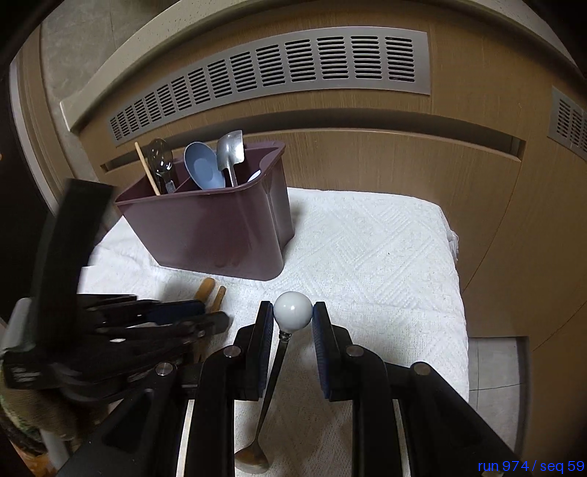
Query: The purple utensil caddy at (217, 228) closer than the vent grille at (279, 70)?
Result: yep
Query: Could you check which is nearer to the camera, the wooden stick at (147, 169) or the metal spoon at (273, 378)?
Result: the metal spoon
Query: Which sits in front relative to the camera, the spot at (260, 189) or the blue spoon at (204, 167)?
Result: the spot at (260, 189)
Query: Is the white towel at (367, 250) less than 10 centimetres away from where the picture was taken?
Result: nope
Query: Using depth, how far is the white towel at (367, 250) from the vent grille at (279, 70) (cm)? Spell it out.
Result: twenty-three centimetres
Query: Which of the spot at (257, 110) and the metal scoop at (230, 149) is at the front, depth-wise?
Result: the metal scoop at (230, 149)
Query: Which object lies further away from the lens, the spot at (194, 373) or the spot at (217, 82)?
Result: the spot at (217, 82)
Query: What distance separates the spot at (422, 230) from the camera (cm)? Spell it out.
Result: twenty-three centimetres
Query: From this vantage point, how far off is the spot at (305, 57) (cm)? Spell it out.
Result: nineteen centimetres
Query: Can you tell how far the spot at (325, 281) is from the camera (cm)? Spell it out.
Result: twenty-one centimetres
